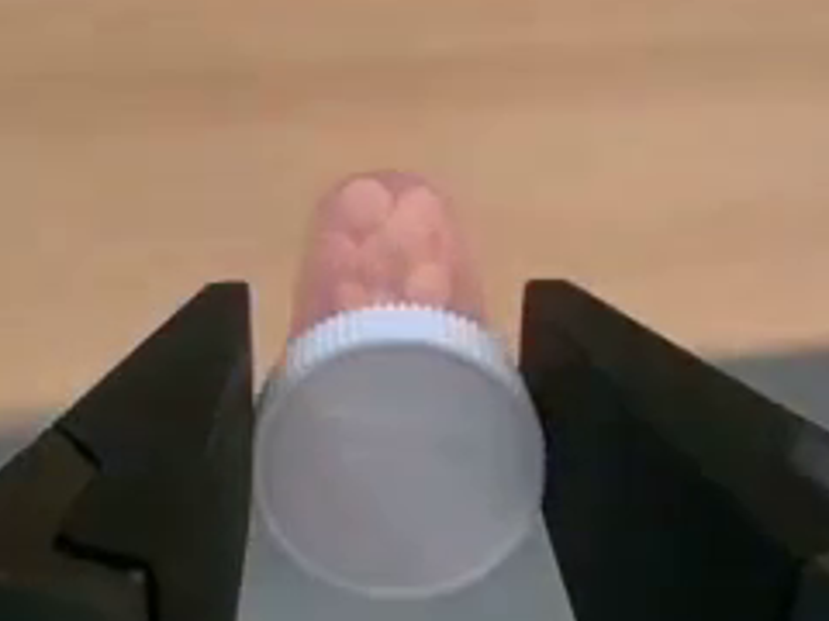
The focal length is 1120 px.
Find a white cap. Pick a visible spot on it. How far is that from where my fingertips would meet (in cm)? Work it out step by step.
Where the fingertips would meet: at (416, 341), depth ≈ 10.9 cm
White cap: at (402, 439), depth ≈ 9.5 cm
Forward = object depth − fingertip depth = 9.5 − 10.9 = -1.4 cm
Right of the fingertips ≈ -0.2 cm
Down from the fingertips ≈ 0.6 cm
Distance = √(forward² + right² + down²) = √((-1.4)² + (-0.2)² + 0.6²) = 1.5 cm
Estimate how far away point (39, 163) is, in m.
0.212
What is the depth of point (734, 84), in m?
0.222
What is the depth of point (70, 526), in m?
0.062
